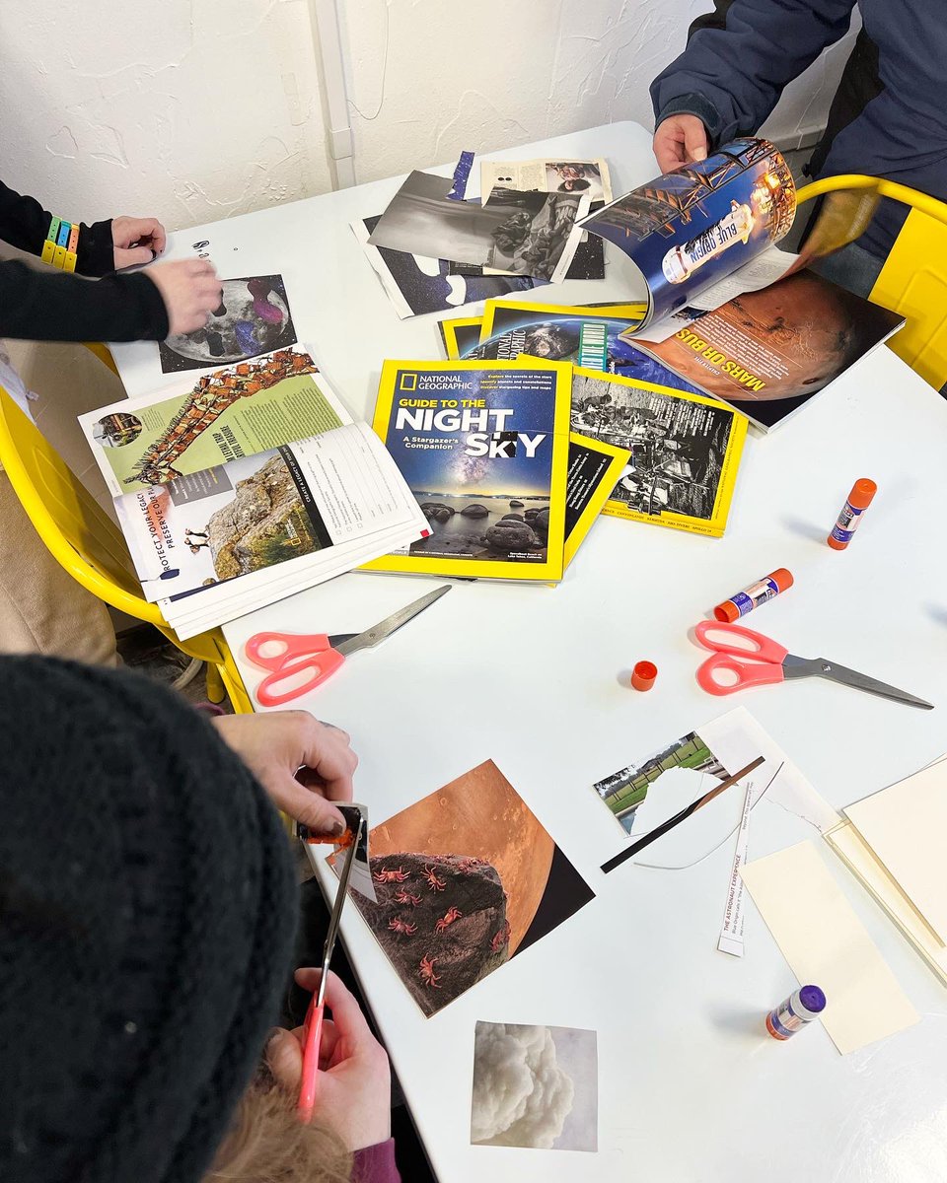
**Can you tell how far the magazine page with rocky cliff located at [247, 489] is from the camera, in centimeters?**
Approximately 102.4cm.

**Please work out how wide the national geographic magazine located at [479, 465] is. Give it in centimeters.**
Close to 22.5cm.

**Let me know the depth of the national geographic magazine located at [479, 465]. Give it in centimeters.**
It's 104.9cm away.

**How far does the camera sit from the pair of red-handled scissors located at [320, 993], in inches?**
Estimated at 29.9in.

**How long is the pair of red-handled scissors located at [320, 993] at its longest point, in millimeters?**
About 215mm, I think.

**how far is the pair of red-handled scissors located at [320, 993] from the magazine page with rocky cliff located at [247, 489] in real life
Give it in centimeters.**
Straight line: 48.7cm.

